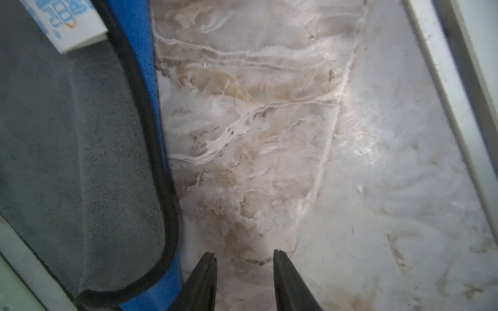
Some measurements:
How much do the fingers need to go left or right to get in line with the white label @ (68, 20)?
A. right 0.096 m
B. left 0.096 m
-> B
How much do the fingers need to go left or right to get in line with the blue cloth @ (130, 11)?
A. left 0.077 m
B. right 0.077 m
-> A
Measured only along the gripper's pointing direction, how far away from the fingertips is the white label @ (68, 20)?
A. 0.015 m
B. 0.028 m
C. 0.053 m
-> C
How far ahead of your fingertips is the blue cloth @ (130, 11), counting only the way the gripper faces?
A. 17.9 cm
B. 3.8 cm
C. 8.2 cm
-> C
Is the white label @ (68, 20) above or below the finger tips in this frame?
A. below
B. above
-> B
